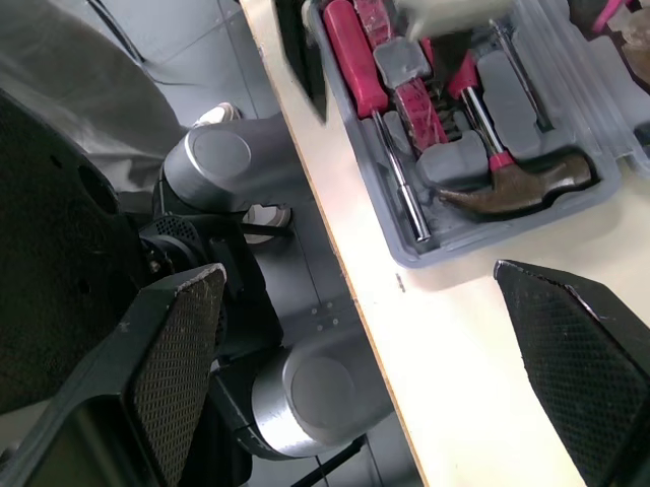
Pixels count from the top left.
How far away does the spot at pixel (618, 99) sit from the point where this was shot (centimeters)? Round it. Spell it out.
nineteen centimetres
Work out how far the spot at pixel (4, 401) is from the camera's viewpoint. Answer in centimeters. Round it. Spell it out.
twelve centimetres
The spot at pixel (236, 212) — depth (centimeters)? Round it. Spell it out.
forty centimetres
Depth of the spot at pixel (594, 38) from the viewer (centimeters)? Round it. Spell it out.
twenty centimetres
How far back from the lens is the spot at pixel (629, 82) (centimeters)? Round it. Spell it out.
nineteen centimetres
